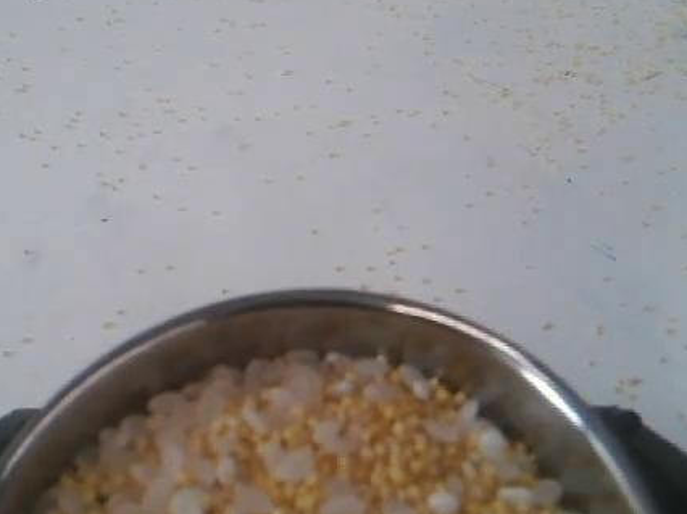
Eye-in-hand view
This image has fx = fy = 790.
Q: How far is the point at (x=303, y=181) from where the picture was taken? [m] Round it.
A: It's 0.24 metres away.
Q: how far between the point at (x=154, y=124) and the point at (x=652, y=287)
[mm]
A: My estimate is 163 millimetres.
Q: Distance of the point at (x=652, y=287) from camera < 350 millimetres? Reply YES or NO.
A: YES
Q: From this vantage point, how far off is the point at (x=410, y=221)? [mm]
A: That's 231 millimetres.
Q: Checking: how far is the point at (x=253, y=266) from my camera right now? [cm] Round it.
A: Close to 22 centimetres.
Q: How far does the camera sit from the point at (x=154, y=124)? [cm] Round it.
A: Approximately 27 centimetres.
